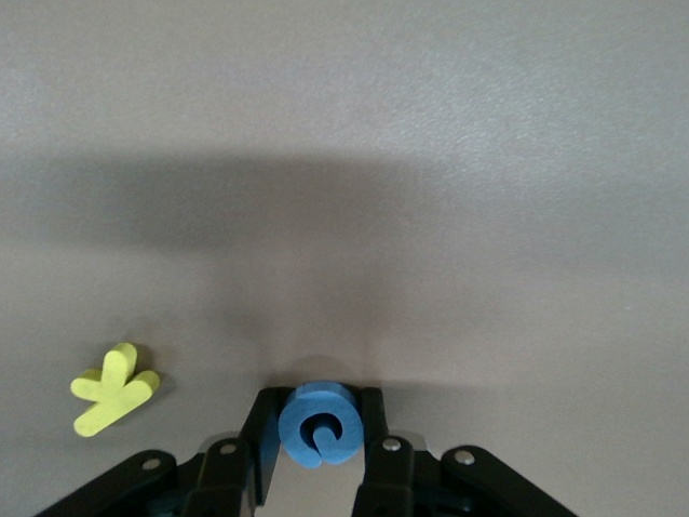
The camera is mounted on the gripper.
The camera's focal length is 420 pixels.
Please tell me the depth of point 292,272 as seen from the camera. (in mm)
approx. 144 millimetres
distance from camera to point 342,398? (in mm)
approx. 144 millimetres
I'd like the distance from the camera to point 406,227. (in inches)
approx. 5.5 inches
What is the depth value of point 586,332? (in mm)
approx. 147 millimetres
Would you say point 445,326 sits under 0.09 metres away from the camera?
no
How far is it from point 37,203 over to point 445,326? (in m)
approx. 0.146 metres
